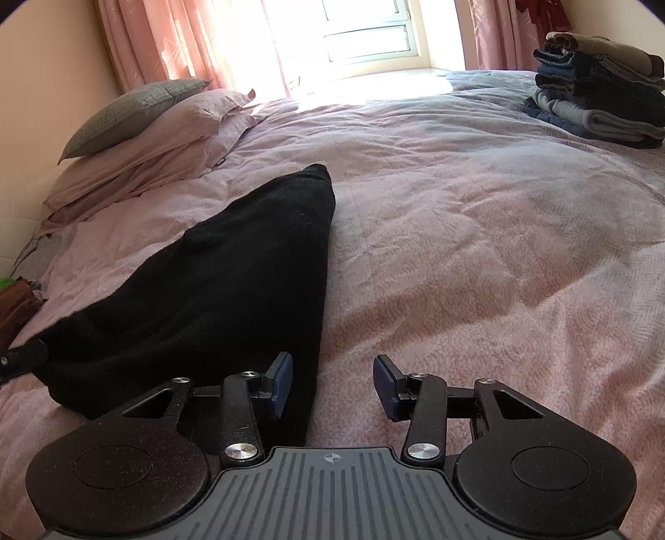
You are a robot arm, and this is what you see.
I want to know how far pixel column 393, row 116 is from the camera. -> ~63.1 centimeters
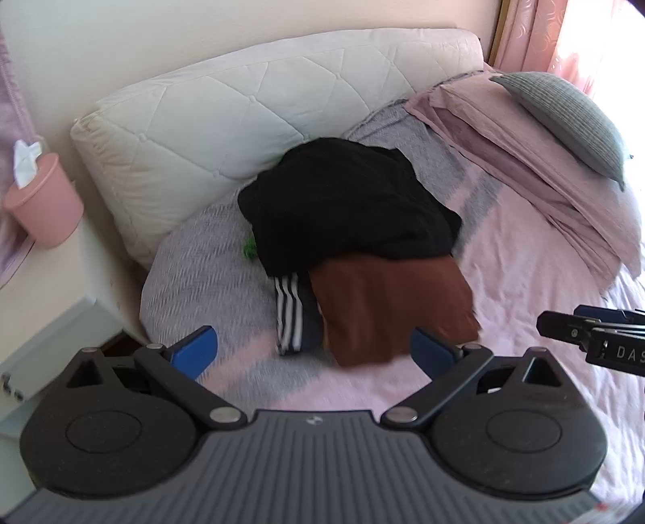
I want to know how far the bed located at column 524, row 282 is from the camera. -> ~50.2 centimeters
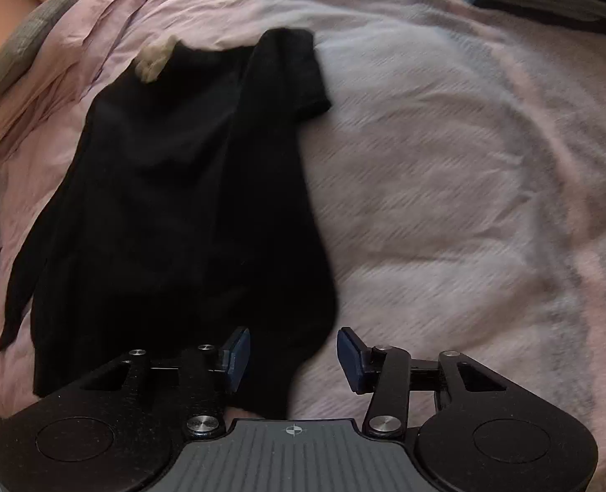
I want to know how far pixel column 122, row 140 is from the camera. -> ~29.1 centimeters
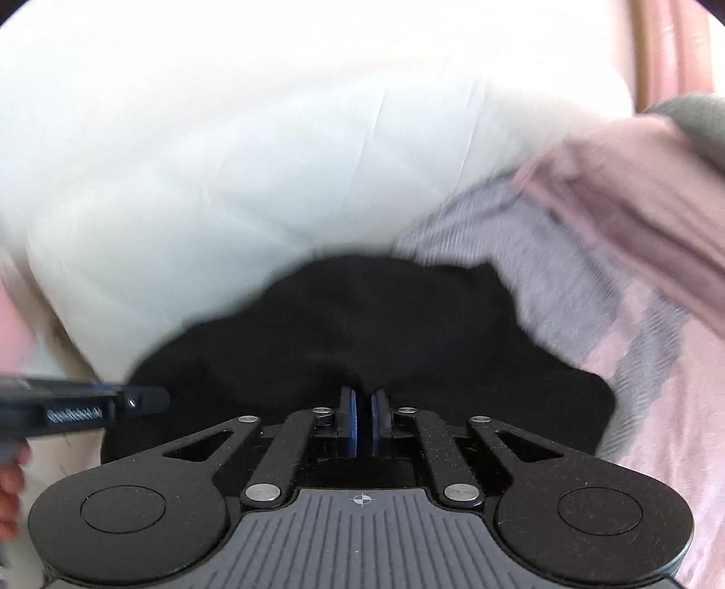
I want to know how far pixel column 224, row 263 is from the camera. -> ~40.8 centimeters
